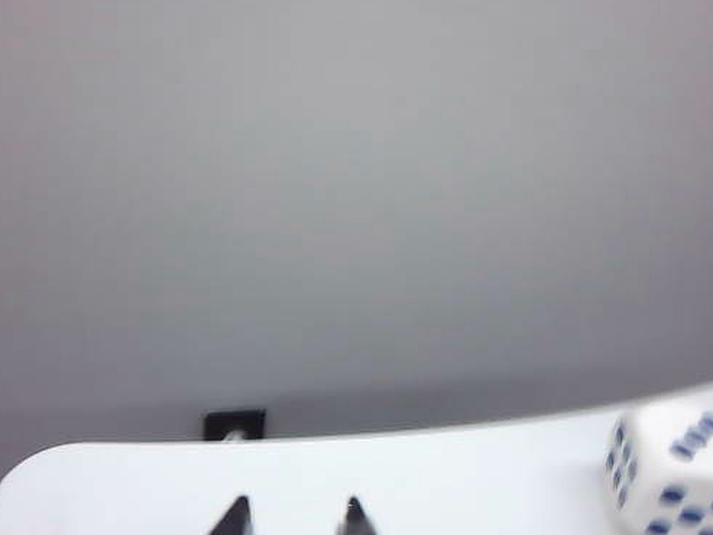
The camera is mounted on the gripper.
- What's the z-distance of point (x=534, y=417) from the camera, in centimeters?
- It's about 110.3 cm away.
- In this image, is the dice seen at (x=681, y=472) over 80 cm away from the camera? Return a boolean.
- false
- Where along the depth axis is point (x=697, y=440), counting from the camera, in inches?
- Close to 18.2 in.
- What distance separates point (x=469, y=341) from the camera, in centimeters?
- That's 98.4 cm.
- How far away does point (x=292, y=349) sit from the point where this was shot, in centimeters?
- The camera is 91.4 cm from point (x=292, y=349).
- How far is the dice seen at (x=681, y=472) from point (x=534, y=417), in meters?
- 0.677 m or so.
